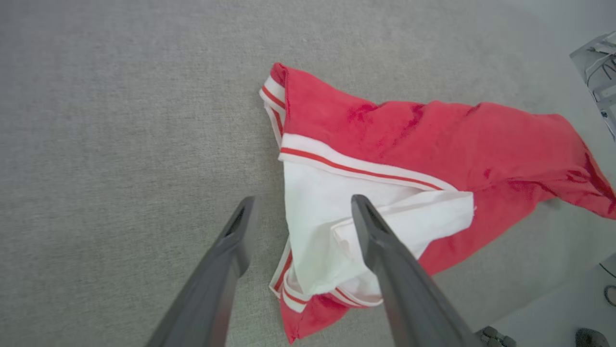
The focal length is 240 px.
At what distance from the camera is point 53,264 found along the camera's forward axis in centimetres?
14.7

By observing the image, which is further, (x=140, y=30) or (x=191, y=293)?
(x=140, y=30)

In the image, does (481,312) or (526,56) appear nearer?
(481,312)

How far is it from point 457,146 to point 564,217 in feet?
0.735

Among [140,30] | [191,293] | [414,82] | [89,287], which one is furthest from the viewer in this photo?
[414,82]

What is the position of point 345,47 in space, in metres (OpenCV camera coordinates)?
(0.044, -0.133, 0.269)

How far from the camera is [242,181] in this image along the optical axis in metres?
0.191

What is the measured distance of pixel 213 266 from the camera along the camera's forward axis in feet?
0.236

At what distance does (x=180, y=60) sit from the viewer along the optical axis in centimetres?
21.4

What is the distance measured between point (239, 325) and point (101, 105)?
20.2 cm

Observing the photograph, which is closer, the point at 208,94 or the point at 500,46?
the point at 208,94

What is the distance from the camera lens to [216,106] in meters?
0.208

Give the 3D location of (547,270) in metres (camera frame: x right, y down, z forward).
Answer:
(0.280, 0.123, 0.259)

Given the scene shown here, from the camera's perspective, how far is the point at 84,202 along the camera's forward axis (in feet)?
0.532

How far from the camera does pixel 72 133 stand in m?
0.175

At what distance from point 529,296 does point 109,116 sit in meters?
0.445

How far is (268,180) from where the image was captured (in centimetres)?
19.6

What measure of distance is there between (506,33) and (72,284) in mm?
629

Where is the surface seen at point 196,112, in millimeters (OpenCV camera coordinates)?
(-94, -45, 202)

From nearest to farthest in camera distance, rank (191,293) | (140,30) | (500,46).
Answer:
(191,293), (140,30), (500,46)

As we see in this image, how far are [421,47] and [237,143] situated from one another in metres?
0.268

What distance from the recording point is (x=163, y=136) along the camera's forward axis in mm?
189

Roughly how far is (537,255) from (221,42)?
0.415m
